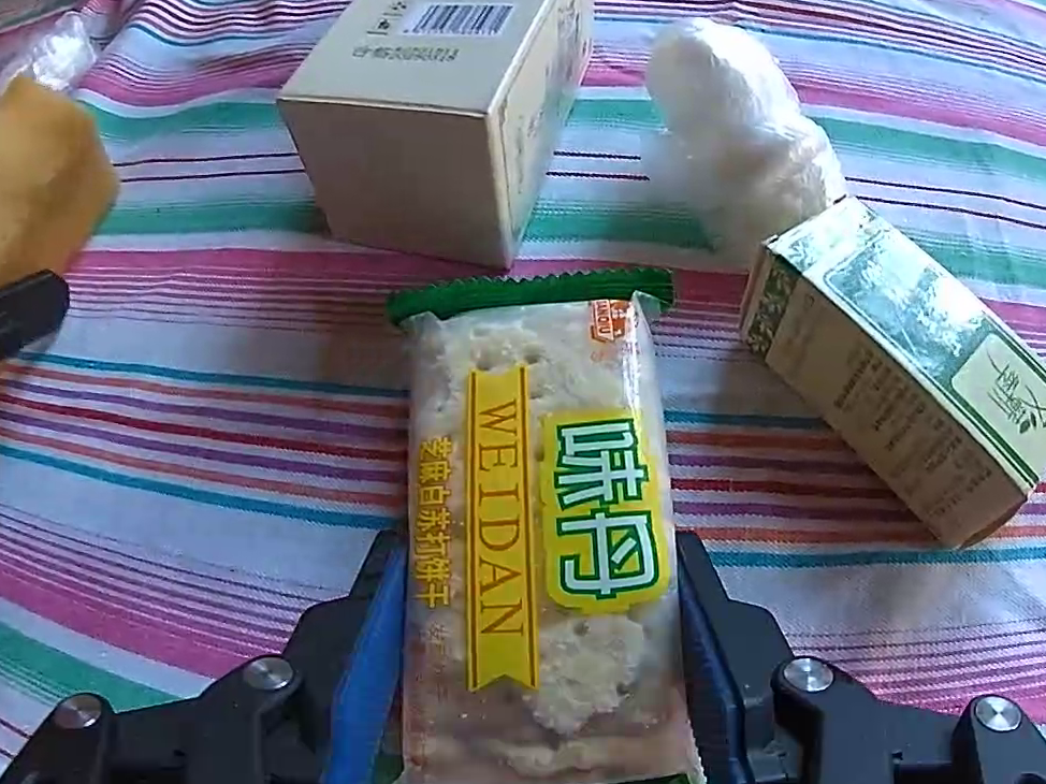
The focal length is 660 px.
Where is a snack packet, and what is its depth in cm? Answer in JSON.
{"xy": [541, 656], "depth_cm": 9.7}
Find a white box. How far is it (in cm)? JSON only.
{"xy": [429, 104], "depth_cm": 12.0}
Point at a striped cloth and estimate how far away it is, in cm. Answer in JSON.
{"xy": [190, 473], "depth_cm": 13.9}
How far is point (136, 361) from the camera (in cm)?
15.4
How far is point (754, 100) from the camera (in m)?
0.138
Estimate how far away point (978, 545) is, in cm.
11.6
